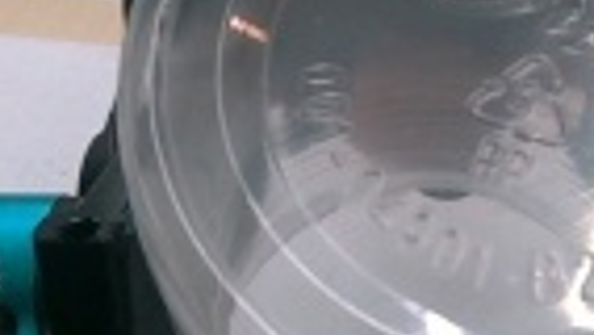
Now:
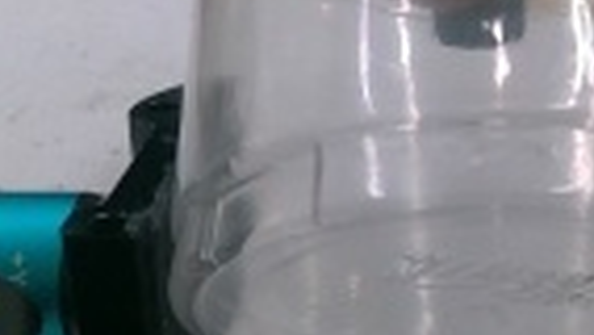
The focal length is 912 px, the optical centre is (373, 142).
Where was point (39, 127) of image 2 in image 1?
hidden
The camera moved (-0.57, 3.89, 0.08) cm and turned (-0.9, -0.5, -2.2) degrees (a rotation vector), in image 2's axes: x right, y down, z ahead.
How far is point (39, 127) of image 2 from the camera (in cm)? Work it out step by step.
Same point in image 1: hidden, so can't triangulate
Depth ≈ 33.4 cm
